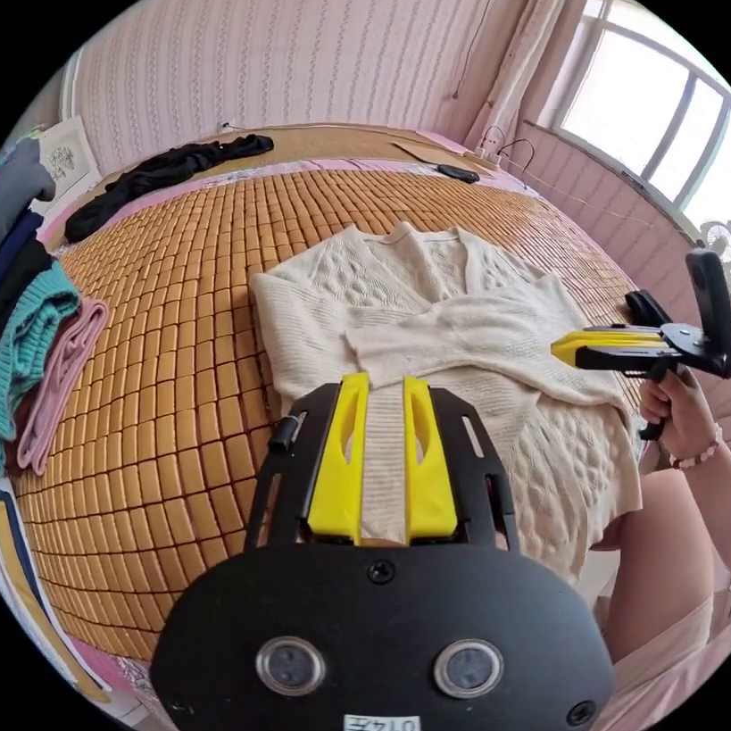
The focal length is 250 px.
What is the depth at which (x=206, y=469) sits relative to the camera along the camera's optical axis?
25.0 centimetres

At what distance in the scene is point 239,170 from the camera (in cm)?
74.5

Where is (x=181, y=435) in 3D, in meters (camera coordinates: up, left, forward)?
(-0.084, 0.233, 0.264)

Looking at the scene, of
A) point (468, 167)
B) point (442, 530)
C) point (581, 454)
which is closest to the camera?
point (442, 530)

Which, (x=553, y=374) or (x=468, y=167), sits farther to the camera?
(x=468, y=167)

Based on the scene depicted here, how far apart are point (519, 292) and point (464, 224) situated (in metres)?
0.308

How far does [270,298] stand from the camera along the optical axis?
35.3cm

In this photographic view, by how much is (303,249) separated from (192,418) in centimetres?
37.7

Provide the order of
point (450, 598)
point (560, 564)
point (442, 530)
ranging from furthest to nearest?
point (560, 564) → point (442, 530) → point (450, 598)

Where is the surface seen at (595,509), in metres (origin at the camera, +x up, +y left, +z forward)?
(-0.227, -0.360, 0.248)

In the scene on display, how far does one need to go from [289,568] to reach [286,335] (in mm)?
304

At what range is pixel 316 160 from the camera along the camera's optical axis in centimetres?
83.2

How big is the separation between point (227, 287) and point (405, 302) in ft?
1.044

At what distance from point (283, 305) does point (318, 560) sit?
34.3 cm

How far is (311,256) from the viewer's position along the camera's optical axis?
0.453 metres

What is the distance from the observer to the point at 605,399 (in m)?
0.322

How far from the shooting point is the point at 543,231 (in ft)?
2.562

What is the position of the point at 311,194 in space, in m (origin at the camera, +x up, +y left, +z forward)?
(0.497, 0.168, 0.633)

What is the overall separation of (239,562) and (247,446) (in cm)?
25.6

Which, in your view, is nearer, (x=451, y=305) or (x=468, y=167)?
(x=451, y=305)

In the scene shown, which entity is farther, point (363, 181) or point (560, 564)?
point (363, 181)

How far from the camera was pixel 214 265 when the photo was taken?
17.10 inches

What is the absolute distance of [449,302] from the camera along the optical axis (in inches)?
16.39
